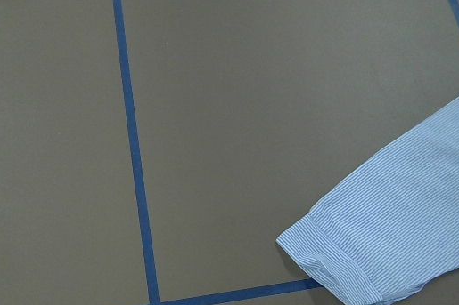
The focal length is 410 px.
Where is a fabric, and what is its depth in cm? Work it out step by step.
Pixel: (399, 223)
Opposite edges: (374, 155), (452, 269)
Apparent size = √((452 - 374)² + (269 - 155)²) = 138 px
True size ≈ 13.5 cm
Distance from the camera = focal length × true size / apparent size = 410 × 13.5 / 138 = 40.1 cm
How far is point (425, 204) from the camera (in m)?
0.421
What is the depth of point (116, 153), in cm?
44.0
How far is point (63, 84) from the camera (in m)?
0.462
